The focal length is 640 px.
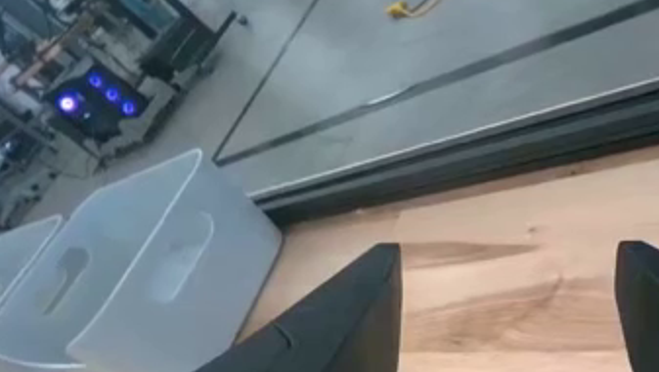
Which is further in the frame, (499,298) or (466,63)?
(466,63)

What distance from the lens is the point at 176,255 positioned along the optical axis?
39.8cm

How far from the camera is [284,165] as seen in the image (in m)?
2.787

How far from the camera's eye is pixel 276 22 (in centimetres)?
409.9

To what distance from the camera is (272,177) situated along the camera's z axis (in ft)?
9.157

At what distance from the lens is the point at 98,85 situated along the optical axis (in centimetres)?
394.0

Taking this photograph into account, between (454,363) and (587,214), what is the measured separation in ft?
0.279

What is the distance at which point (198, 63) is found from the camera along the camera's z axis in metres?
4.189

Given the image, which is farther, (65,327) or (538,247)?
(65,327)

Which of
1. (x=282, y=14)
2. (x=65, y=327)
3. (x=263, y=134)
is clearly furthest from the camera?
(x=282, y=14)

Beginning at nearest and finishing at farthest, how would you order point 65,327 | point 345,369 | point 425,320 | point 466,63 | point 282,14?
point 345,369
point 425,320
point 65,327
point 466,63
point 282,14

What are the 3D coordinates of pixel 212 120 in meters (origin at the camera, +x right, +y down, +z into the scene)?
(-0.670, -0.391, 3.920)

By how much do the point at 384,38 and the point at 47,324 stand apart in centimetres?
258.0

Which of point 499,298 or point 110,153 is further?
point 110,153

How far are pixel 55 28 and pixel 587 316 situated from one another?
14.006 feet

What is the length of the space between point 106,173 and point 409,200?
12.945 feet

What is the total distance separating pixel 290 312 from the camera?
0.268ft

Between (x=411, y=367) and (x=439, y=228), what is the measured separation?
0.077 metres

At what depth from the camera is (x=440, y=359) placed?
27.4 centimetres

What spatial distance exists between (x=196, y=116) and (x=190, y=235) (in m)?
3.832

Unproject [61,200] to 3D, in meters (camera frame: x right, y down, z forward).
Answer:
(-1.574, 0.080, 4.167)

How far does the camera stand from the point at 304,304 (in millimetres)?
84

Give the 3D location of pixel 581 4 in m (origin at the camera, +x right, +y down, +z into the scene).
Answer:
(0.815, -0.588, 1.930)
